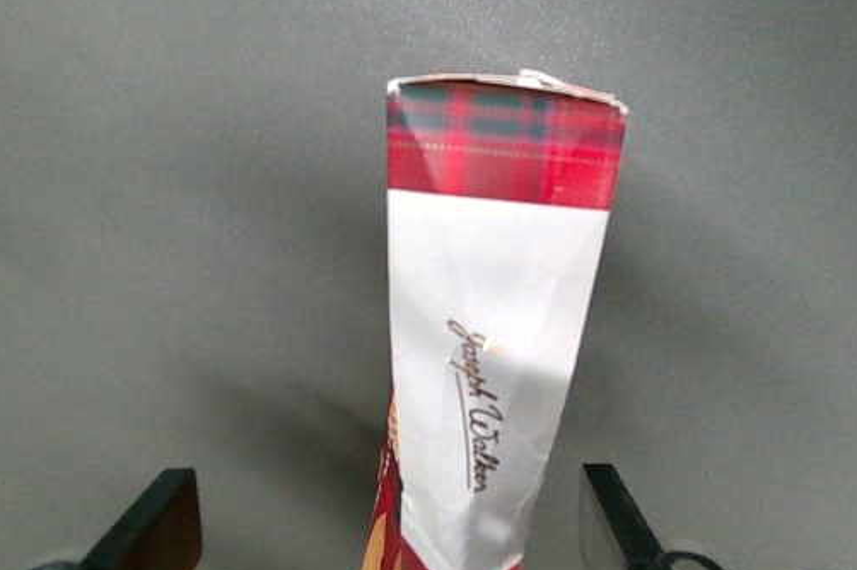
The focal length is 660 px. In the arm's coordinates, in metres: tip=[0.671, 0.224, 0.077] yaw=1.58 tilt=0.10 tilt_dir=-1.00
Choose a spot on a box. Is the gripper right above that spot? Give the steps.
Box: at (489, 357)
Going straight down, the gripper lands at: (387, 463)
Gap right in the picture ≈ 0.025 m
Gap up in the picture ≈ 0.043 m
Picture right, in the arm's axes = (cos(yaw), sin(yaw)) = (cos(1.58), sin(1.58)) = (-0.009, 1.000)
Picture up, in the arm's axes = (-sin(yaw), cos(yaw)) = (-1.000, -0.009)
Move = gap right * picture right + gap up * picture up = 0.025 * (-0.009, 1.000) + 0.043 * (-1.000, -0.009) = (-0.043, 0.025) m
Target = tip + move = (0.671, 0.224) + (-0.043, 0.025) = (0.628, 0.249) m
Distance to move = sqrt((-0.043)^2 + 0.025^2) = 0.050 m
Lined up (within 0.02 m)? 0.050 >= 0.02, so no
